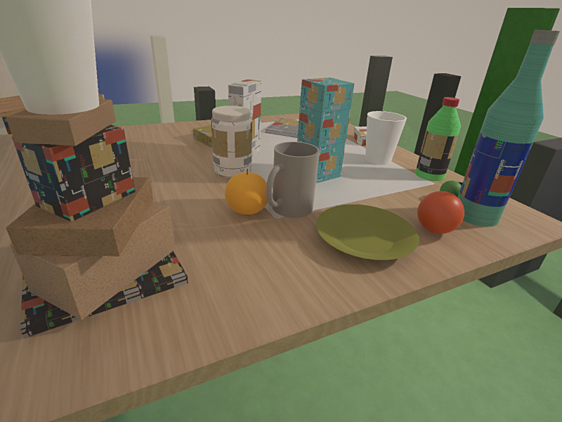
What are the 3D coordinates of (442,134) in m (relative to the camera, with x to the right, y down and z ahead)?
(0.334, -0.157, 0.703)

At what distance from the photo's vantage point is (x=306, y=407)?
114.5 cm

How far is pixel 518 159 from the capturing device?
531mm

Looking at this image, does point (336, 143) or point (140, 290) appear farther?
point (336, 143)

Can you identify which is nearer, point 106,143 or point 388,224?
point 106,143

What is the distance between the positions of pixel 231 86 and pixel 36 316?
21.03 inches

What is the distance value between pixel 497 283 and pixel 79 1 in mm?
1975

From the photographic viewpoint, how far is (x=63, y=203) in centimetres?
32.9

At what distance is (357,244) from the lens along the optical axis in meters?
0.52

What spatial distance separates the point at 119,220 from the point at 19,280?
196mm

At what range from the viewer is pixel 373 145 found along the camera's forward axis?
2.632 feet

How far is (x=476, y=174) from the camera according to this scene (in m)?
0.57

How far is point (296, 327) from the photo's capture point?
38.1 centimetres

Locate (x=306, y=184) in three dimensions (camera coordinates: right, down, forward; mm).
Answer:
(42, -43, 561)

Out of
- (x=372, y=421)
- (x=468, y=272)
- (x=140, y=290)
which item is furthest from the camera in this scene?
(x=372, y=421)

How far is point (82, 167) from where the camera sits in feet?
1.09

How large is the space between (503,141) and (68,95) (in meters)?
0.57
